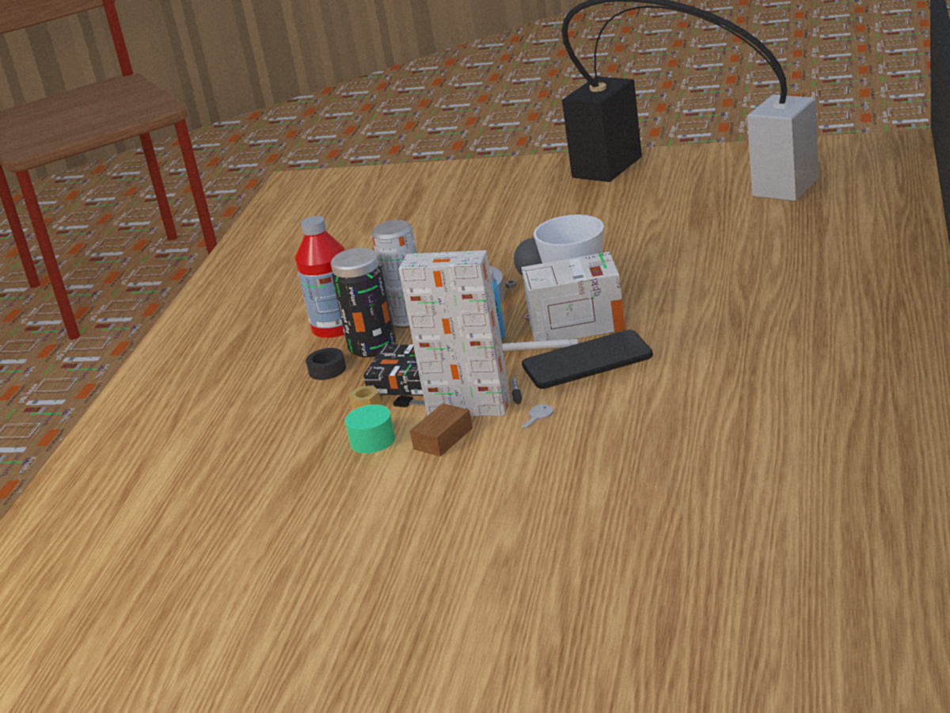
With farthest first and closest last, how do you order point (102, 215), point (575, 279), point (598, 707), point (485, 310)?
point (102, 215) > point (575, 279) > point (485, 310) > point (598, 707)

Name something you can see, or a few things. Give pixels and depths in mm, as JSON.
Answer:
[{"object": "jar", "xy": [362, 301], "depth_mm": 1849}, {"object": "box", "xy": [574, 298], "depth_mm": 1827}]

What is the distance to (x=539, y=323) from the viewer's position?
184.0 centimetres

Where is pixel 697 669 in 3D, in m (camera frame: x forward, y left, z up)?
(1.302, -0.194, -0.273)

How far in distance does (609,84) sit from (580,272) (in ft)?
1.744

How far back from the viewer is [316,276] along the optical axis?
191.4 cm

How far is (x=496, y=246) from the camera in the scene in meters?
2.126

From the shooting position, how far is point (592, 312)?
1839 mm

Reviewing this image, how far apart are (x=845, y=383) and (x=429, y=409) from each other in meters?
0.473

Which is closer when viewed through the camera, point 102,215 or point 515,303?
point 515,303

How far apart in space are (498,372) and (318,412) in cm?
24.0

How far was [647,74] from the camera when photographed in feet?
15.016

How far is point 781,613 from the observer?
53.13 inches

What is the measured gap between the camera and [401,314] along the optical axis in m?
1.936

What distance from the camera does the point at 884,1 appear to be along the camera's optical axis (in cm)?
483.7

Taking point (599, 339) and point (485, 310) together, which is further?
point (599, 339)

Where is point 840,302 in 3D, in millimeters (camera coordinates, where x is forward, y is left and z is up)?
(1835, -449, 67)

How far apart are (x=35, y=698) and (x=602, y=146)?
121.1 centimetres
